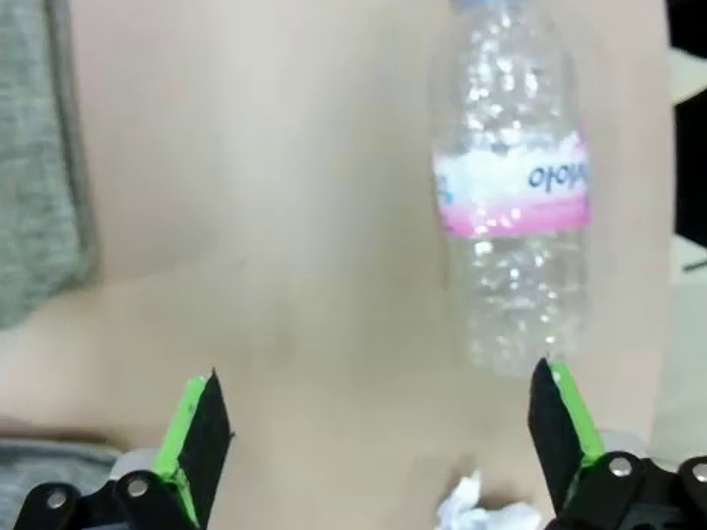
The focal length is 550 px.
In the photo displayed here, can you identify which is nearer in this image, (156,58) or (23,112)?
(23,112)

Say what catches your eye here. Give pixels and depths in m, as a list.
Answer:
- paper ball [487,529]: 0.253 m
- bottle [510,151]: 0.183 m

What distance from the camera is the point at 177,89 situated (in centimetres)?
22.0

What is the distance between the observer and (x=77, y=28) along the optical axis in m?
0.21

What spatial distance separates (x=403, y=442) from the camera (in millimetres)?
262

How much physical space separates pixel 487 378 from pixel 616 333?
6.8 cm

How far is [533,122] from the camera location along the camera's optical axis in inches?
7.17

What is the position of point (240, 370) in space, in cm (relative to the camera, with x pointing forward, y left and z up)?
(25.1, 5.2, -4.9)

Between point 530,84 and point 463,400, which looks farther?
point 463,400

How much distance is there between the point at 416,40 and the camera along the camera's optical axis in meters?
0.22

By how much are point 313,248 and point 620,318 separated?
15.1cm

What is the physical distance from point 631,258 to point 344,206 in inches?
5.42

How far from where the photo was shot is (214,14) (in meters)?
0.21

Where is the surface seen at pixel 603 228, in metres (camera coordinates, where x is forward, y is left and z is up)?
(0.239, -0.115, 0.016)

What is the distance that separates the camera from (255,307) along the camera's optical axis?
244mm

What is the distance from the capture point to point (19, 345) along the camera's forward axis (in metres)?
0.25

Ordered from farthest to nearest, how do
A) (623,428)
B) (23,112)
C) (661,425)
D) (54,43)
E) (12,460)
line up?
1. (661,425)
2. (623,428)
3. (12,460)
4. (54,43)
5. (23,112)

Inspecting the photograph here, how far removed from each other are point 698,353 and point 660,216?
4.240ft
